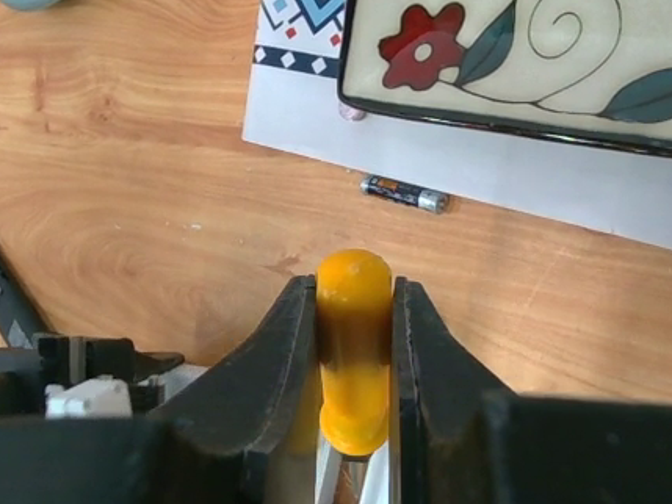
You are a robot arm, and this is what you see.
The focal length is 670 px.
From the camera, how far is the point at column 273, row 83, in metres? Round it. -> About 0.35m.
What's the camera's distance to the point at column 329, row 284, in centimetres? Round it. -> 13cm from the camera.
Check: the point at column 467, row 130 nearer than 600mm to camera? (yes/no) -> yes
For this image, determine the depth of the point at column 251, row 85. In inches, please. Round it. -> Depth: 14in.
